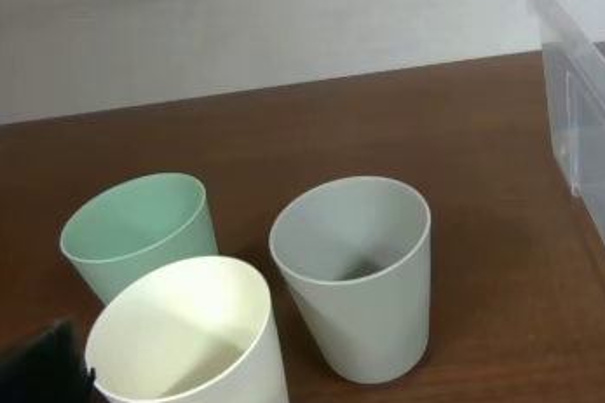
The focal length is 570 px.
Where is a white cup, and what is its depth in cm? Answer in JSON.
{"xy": [351, 231], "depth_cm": 31.0}
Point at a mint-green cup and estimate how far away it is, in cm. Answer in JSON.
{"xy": [142, 227], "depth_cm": 34.5}
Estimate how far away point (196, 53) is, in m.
0.641
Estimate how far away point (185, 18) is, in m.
0.621
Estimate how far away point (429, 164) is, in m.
0.456
